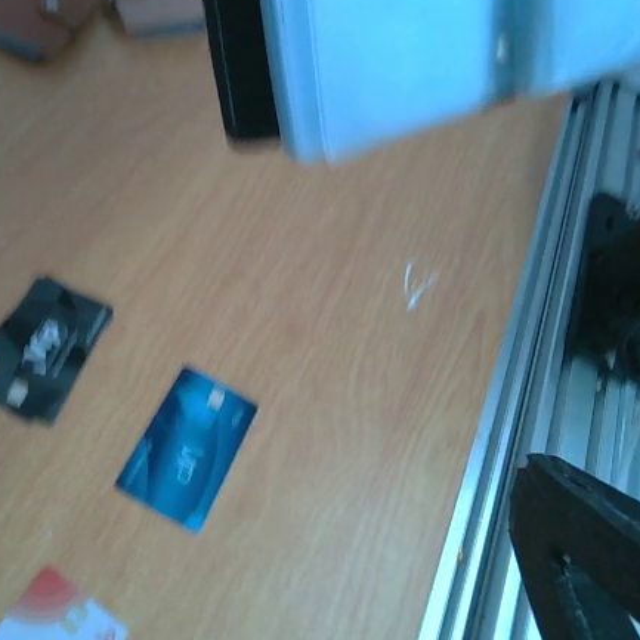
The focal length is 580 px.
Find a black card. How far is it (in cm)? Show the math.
Position in the image: (28, 365)
Endpoints: (1, 405), (66, 289)
Apparent span = √((66 − 1)² + (405 − 289)²) = 133 px
Actual span ≈ 8.1 cm
Depth = focal length × actual span / apparent span = 580 × 8.1 / 133 = 35.3 cm
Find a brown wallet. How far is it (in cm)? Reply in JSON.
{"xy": [42, 5], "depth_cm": 47.5}
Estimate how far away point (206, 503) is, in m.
0.324
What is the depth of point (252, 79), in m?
0.151
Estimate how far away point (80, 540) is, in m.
0.300
